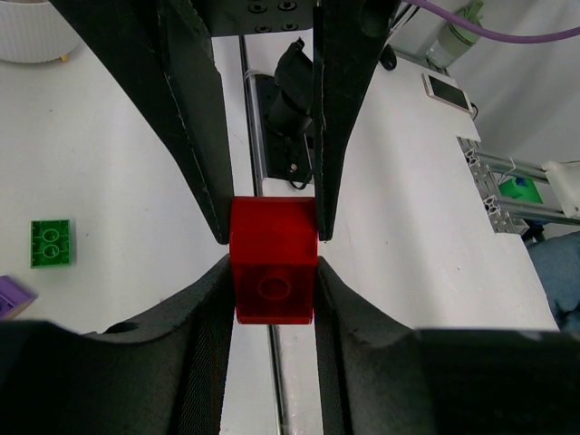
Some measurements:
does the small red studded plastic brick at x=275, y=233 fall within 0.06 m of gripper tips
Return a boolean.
True
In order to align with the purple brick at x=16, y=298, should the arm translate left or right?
Left.
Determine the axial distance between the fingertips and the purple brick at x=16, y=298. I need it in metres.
Approximately 0.057 m.
